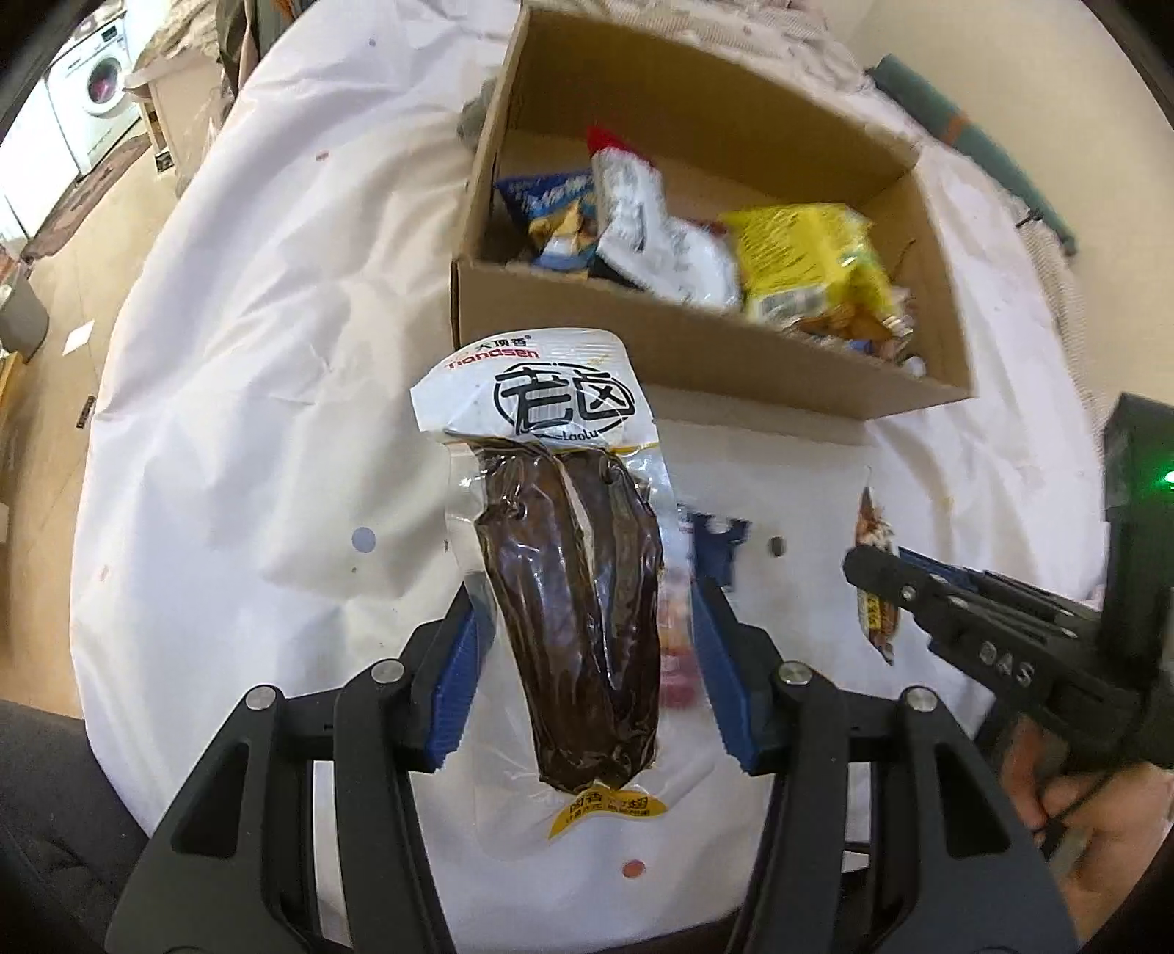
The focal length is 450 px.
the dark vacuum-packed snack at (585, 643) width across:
3.5 cm
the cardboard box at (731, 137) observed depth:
23.2 cm
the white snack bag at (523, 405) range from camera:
10.9 cm
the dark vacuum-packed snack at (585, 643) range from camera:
9.1 cm
